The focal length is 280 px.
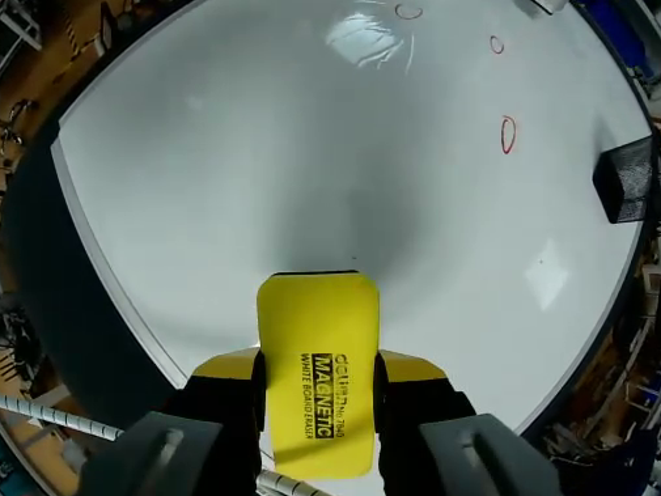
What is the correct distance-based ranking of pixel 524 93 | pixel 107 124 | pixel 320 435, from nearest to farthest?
pixel 320 435
pixel 107 124
pixel 524 93

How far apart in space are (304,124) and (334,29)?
105 mm

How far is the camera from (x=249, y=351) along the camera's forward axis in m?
0.094

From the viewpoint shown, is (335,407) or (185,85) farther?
(185,85)

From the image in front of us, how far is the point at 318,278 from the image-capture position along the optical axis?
0.328 ft

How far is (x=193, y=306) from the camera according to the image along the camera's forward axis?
0.589ft

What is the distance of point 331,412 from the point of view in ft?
0.300

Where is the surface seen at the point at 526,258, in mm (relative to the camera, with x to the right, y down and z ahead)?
(172, 11, 197)

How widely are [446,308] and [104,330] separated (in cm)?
28.6

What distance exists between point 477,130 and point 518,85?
0.098 metres

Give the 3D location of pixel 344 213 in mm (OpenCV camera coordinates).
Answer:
(10, -23, 187)

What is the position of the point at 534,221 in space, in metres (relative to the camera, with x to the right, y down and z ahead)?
(0.184, -0.021, 0.198)

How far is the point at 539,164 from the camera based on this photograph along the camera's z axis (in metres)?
0.199

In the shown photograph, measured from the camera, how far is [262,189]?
0.183m

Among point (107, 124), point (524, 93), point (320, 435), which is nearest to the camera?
point (320, 435)

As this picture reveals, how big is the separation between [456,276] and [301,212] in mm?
123

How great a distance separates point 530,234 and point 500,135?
0.300 feet

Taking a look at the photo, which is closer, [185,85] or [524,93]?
[185,85]

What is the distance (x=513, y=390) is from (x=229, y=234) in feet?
0.951

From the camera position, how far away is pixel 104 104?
0.564 ft

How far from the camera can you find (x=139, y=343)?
17.6 centimetres

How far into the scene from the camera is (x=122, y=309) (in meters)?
0.175

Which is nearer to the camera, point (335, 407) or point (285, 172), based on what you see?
point (335, 407)
